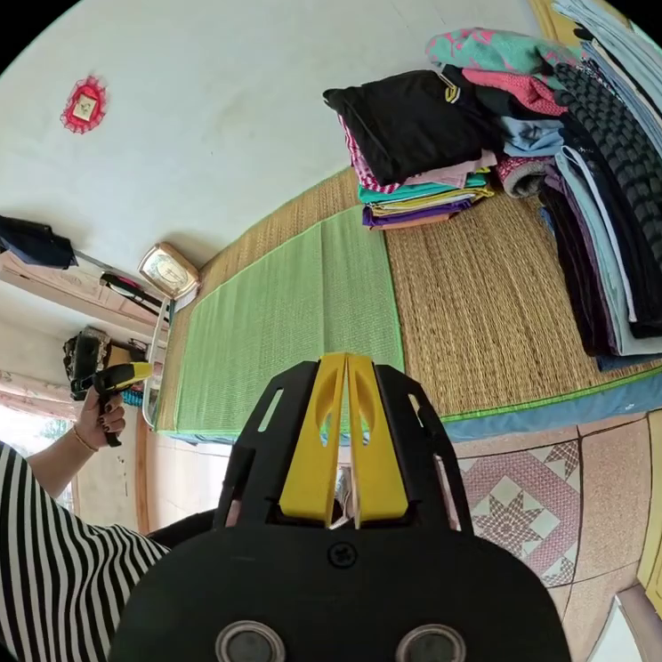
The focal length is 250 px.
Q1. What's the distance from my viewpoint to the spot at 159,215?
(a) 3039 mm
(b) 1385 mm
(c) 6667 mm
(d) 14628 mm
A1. b

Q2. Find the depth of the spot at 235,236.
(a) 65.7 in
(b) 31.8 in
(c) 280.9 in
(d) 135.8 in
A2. a

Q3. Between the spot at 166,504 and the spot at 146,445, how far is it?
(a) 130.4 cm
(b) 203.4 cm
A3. a

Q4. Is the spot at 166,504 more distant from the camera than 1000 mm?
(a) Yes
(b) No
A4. a

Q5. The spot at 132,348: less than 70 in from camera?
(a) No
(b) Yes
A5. a

